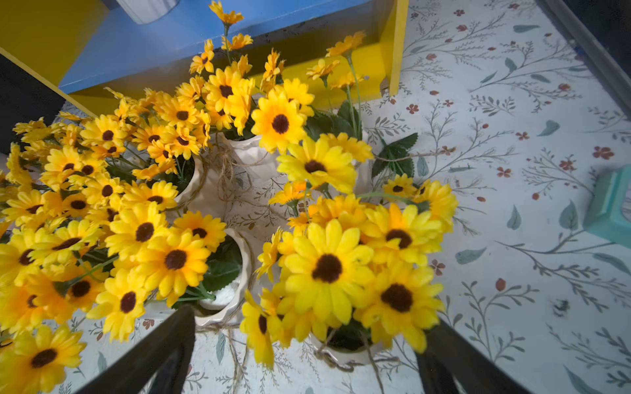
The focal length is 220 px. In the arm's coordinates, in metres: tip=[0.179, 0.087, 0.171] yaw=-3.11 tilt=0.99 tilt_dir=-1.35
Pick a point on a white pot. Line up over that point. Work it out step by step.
White pot: at (242, 153)
Going straight down, the gripper lands at: (348, 321)
Error right in the picture ≈ -0.118 m
Error up in the picture ≈ 0.180 m
Picture right, in the arm's axes = (cos(yaw), sin(yaw)) = (cos(-3.11), sin(-3.11)) = (-1.000, -0.032)
Picture up, in the arm's axes = (-sin(yaw), cos(yaw)) = (0.032, -1.000)
Move = error right * picture right + error up * picture up = -0.118 * (-1.000, -0.032) + 0.180 * (0.032, -1.000) = (0.124, -0.176) m
Goal = tip + move = (0.179, 0.087) + (0.124, -0.176) = (0.303, -0.089) m
Distance to move = sqrt(0.124^2 + (-0.176)^2) = 0.215 m
Lined up to begin with (within 0.02 m)? 0.215 >= 0.02, so no
